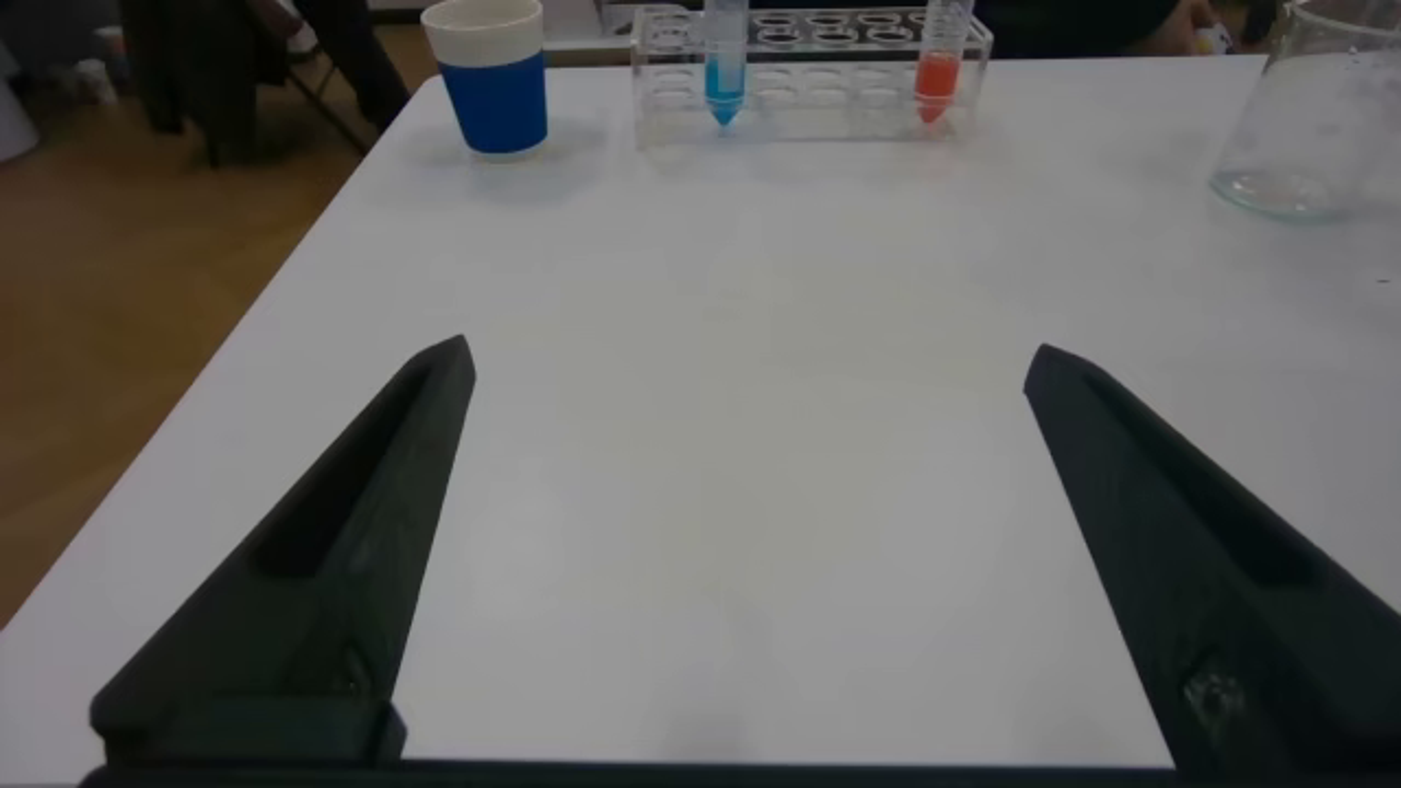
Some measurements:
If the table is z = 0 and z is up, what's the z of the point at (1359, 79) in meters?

0.083 meters.

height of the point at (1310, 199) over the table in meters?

0.018 meters.

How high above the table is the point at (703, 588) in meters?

0.000 meters.

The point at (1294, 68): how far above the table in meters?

0.083 meters.

